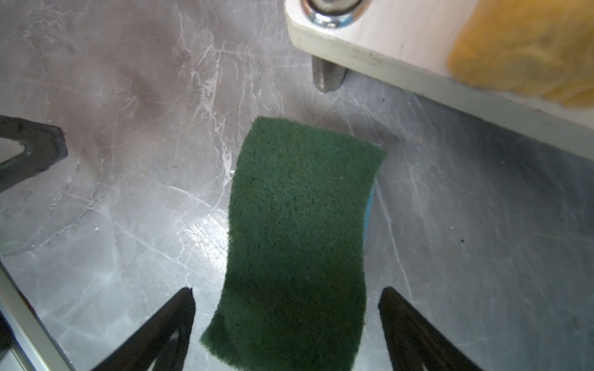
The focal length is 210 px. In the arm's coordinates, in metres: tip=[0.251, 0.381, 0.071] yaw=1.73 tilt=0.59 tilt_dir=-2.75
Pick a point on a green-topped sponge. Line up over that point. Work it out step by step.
Green-topped sponge: pixel (287, 322)
Going straight down, the gripper lands at: (287, 298)
Gap right in the image ≈ 0.001 m
Gap up in the image ≈ -0.009 m
Image right, in the arm's axes = (cos(yaw), sin(yaw)) = (cos(1.73), sin(1.73)) = (-0.159, 0.987)
Image up, in the arm's axes = (-sin(yaw), cos(yaw)) = (-0.987, -0.159)
Move = gap right × image right + gap up × image up = 0.001 × (-0.159, 0.987) + (-0.009) × (-0.987, -0.159) = (0.009, 0.002) m
Goal = tip + move = (0.251, 0.381) + (0.009, 0.002) = (0.260, 0.383) m
Length of the move = √(0.009² + 0.002²) = 0.009 m
Lined up already (within 0.02 m)? 0.009 < 0.02, so yes
